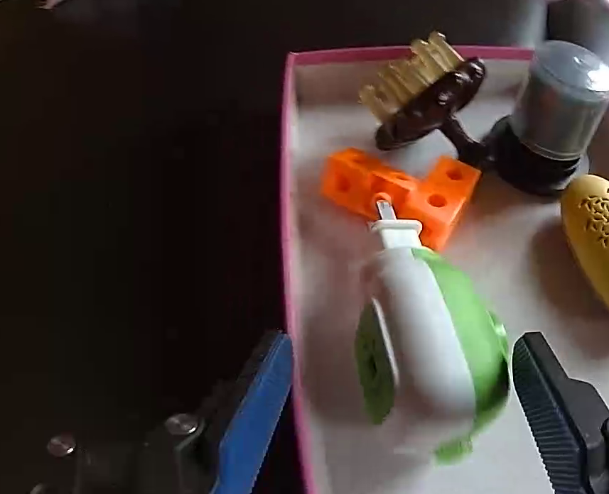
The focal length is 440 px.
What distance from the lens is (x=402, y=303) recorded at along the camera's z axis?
0.12m

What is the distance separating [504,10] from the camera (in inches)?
12.31

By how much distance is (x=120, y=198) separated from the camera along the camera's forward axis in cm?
22.6

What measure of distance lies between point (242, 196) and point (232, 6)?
212 millimetres

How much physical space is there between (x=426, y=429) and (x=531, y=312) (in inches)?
3.47

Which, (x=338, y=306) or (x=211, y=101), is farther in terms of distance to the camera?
(x=211, y=101)

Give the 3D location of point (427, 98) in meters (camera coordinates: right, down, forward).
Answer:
(0.050, -0.063, 0.171)

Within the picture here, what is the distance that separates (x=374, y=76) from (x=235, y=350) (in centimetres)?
16.3

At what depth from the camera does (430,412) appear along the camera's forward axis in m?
0.10

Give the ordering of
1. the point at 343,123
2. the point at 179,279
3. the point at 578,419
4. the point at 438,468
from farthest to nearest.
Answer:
the point at 343,123 > the point at 179,279 > the point at 438,468 > the point at 578,419

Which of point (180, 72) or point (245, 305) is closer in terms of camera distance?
point (245, 305)

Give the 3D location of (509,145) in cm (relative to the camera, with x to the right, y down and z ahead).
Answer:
(10.0, -5.1, 19.5)

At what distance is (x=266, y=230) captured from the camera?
207 millimetres

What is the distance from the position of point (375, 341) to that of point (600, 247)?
0.11 metres

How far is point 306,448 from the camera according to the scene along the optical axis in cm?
12.2

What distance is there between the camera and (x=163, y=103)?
0.872 feet

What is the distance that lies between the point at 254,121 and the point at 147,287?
113 millimetres

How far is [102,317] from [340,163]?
5.16 inches

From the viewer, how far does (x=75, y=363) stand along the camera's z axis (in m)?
0.18

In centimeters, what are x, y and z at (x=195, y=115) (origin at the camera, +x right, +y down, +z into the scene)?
(-6.9, -7.9, 25.6)

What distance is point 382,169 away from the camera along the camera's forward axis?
0.18m

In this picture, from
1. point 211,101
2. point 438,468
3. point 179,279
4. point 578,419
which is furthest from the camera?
point 211,101
